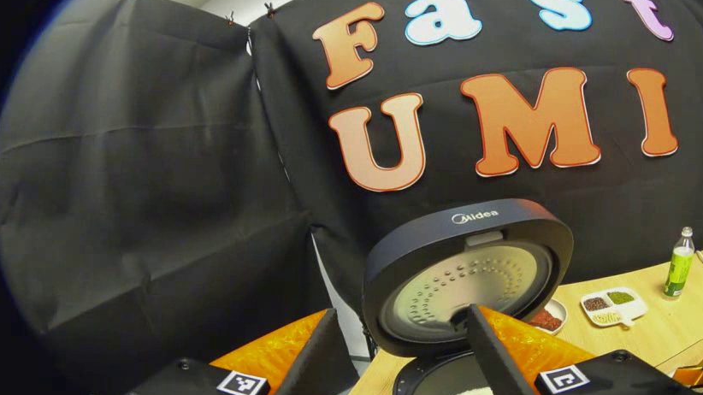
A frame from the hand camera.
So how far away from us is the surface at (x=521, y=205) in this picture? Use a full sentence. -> The camera is separated from the surface at (x=521, y=205) by 20.4 centimeters.
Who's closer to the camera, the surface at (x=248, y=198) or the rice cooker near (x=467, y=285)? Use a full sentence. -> Weighing the surface at (x=248, y=198) against the rice cooker near (x=467, y=285) for camera distance, the nearer is the rice cooker near (x=467, y=285).
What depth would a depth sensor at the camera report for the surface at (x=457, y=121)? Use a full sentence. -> From where the picture was taken, the surface at (x=457, y=121) is about 69.1 centimeters away.
